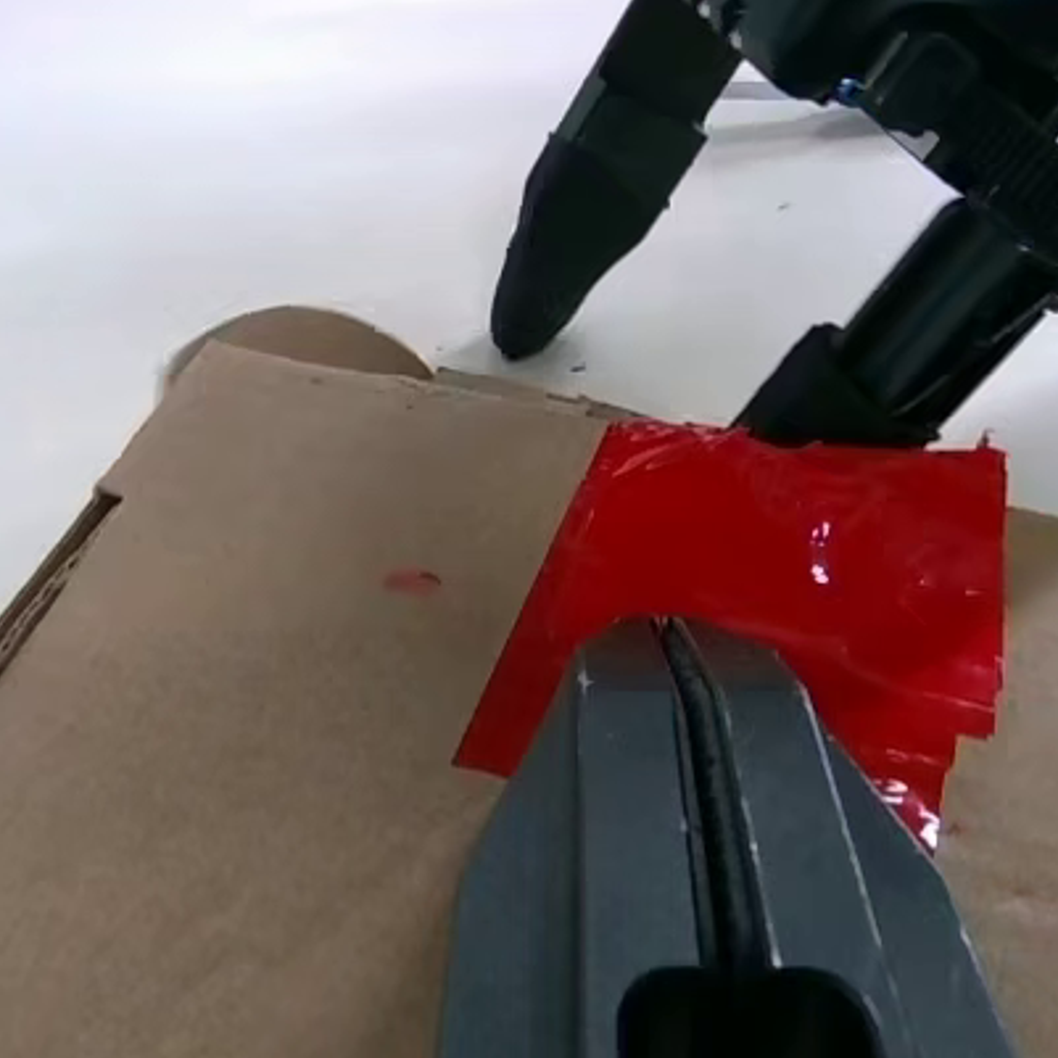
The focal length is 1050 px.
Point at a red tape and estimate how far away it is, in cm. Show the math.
Location: (798, 587)
Opposite edges: (529, 593), (1000, 633)
Size in the image = sqrt((1000 - 529)**2 + (633 - 593)**2) = 473 px
True size ~ 5.1 cm
Depth = focal length * true size / size in the image = 1050 * 5.1 / 473 = 11.3 cm
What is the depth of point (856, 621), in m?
0.115
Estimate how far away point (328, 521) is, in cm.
12.5
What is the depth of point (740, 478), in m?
0.132
